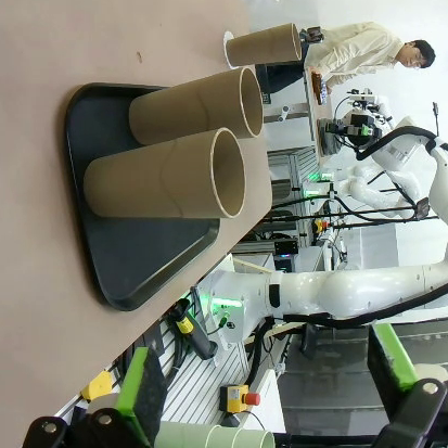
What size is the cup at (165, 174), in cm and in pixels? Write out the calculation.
Real span: about 17.3 cm
Endpoints: (83, 178), (245, 172)
Span in pixels = sqrt((245 - 83)^2 + (178 - 172)^2) = 162 px
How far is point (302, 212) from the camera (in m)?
2.508
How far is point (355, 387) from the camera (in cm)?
347.4
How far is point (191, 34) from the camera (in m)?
0.686
